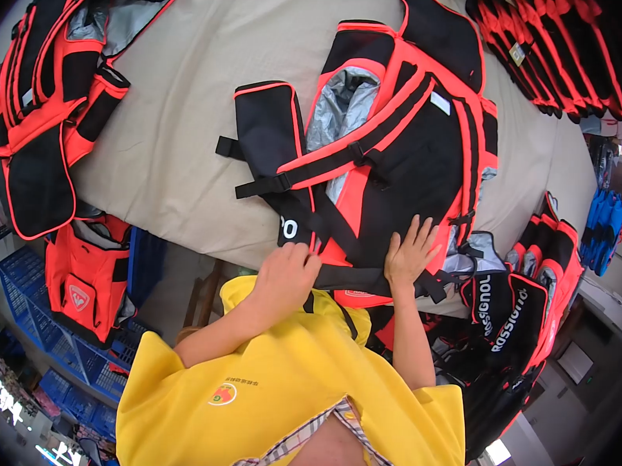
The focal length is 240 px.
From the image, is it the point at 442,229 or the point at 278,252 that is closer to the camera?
the point at 278,252

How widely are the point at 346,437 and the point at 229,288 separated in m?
0.410

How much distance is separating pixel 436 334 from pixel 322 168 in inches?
46.74

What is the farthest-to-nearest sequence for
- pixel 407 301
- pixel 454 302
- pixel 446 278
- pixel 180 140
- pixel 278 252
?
pixel 454 302 > pixel 446 278 > pixel 407 301 > pixel 180 140 > pixel 278 252

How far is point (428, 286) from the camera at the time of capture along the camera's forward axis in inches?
21.42

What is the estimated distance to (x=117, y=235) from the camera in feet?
2.580

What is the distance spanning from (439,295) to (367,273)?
22.1 cm

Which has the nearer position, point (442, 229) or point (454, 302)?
point (442, 229)

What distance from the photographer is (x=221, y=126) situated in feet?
1.463

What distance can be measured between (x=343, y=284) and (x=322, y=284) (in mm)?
62

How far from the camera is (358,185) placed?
1.361 feet

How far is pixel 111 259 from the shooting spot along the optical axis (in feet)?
2.324

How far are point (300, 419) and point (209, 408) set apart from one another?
97 mm

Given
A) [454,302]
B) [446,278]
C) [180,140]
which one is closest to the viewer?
[180,140]

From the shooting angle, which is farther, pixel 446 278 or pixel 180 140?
pixel 446 278

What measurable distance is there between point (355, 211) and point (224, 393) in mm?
354

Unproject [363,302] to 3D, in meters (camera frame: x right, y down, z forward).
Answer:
(0.142, 0.188, 0.618)

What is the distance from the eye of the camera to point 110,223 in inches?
30.14

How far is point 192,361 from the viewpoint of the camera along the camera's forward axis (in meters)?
0.303

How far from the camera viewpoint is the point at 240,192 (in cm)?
44.6

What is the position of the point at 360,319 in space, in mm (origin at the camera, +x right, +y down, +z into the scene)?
(126, 221, 573)

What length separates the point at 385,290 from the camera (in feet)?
1.825

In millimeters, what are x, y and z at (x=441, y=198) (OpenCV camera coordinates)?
(309, -80, 503)
